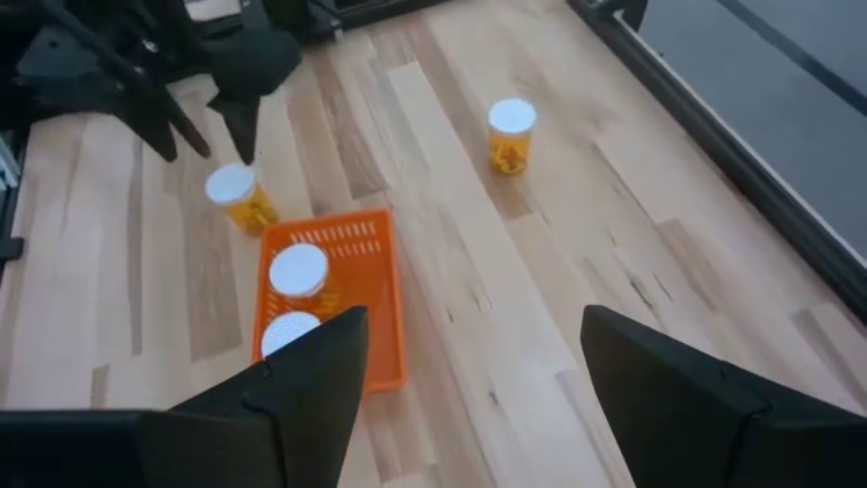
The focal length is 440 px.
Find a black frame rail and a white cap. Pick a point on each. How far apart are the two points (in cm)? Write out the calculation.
Black frame rail: pixel (820, 248), depth ≈ 37.2 cm
White cap: pixel (293, 324), depth ≈ 32.0 cm
Offset in the image plane ≈ 43.6 cm
Depth offset = 37.2 - 32.0 = 5.2 cm
Distance = √(offset in the image plane² + depth offset²) = √(43.6² + 5.2²) = 43.9 cm
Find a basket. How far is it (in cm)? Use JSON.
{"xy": [354, 236], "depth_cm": 39.6}
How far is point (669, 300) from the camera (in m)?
0.37
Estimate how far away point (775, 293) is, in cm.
36.9
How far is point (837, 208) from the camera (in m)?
1.39
